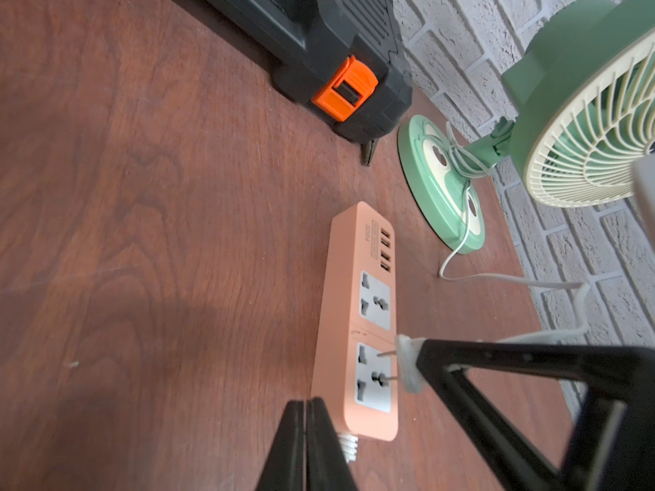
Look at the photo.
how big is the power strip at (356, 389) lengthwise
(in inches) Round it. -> Roughly 6 in at its longest.
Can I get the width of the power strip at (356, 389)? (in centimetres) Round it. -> Roughly 5 cm.
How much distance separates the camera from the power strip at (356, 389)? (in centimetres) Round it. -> 16 cm.
